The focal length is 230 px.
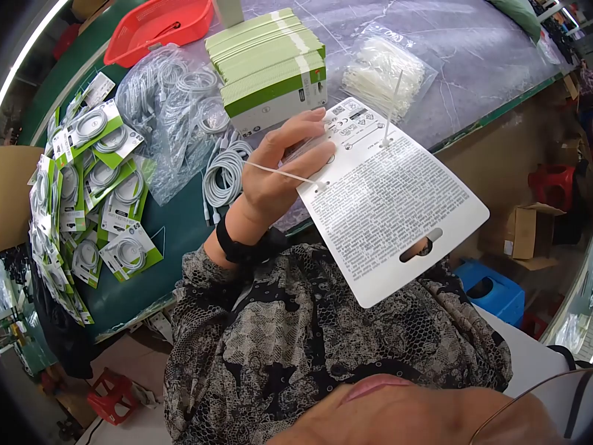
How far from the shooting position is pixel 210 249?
303 millimetres

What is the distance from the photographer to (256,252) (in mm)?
394

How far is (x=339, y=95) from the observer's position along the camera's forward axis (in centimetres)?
40.2

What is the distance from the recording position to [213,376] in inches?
7.11

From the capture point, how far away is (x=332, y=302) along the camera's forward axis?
0.844 ft

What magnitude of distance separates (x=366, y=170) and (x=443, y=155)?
1.664 meters

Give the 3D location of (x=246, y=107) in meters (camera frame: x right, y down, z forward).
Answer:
(-0.086, -0.193, 0.342)

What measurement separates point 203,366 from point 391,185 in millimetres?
252

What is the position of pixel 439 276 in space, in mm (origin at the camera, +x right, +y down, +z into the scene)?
(235, 92, 315)

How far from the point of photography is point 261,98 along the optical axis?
336 mm

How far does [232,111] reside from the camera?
13.25 inches

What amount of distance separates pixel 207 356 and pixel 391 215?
0.235m

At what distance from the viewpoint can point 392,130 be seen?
165 millimetres

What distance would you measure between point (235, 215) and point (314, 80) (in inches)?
10.41

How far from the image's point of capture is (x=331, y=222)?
158 mm

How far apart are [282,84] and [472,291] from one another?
1.237 meters

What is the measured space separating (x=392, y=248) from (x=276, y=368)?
15.4cm

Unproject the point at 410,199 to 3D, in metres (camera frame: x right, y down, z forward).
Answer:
(0.074, -0.015, 0.135)
